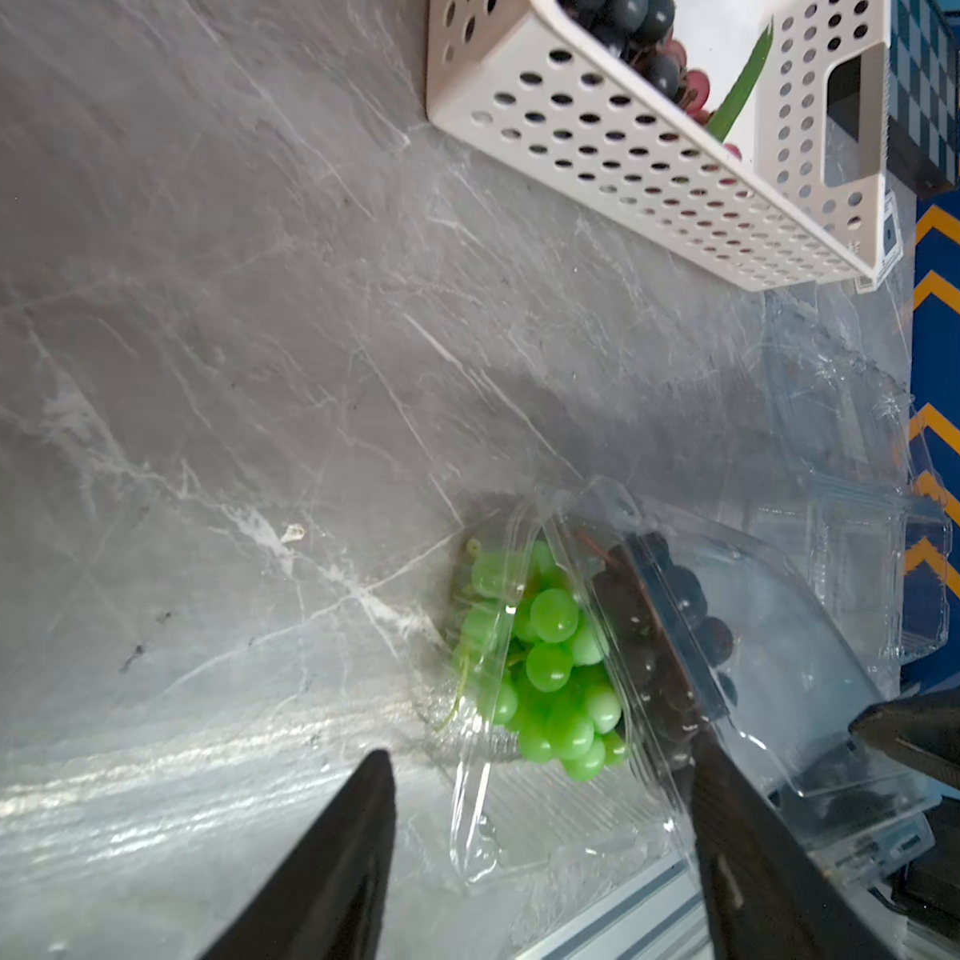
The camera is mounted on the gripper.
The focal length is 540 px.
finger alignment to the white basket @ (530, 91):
left: 0.006 meters, up: 0.115 meters
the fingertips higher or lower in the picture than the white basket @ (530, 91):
lower
